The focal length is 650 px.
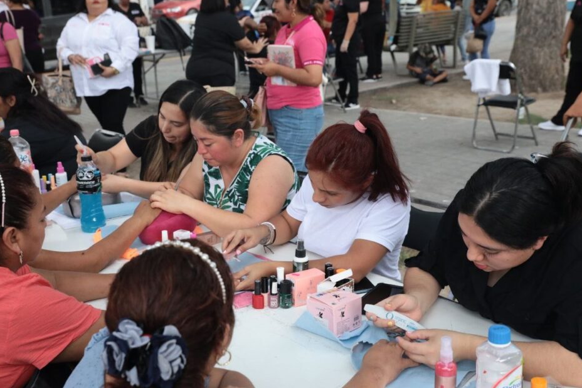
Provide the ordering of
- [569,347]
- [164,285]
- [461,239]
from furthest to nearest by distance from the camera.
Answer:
[461,239] → [569,347] → [164,285]

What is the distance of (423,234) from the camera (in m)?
2.75

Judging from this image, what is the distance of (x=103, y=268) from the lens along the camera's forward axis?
2.54 metres

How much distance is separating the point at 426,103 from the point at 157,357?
27.6ft

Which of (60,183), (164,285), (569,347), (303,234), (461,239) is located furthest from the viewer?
(60,183)

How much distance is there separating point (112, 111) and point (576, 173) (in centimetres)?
458

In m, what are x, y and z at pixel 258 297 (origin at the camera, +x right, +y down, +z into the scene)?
(-0.11, 0.34, 2.15)

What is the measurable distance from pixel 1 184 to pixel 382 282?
1.30m

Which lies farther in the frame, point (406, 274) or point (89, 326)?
point (406, 274)

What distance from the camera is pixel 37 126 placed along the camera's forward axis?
3.97m

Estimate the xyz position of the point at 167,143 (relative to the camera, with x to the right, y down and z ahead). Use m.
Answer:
(-0.67, -0.27, 3.54)

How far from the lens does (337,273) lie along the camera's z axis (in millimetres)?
2220

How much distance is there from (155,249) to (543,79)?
8.80 metres

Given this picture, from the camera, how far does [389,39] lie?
1265 centimetres

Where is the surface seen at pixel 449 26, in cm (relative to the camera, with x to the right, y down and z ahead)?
(272, -286, 1107)

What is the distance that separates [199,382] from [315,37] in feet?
12.0

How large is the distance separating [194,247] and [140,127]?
2.58m

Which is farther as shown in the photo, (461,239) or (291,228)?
(291,228)

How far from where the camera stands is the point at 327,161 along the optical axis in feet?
7.78

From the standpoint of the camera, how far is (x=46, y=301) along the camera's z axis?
5.59 feet

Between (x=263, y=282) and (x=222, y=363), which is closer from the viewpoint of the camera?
(x=222, y=363)

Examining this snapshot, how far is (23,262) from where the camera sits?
1955 millimetres

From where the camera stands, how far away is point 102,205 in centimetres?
320
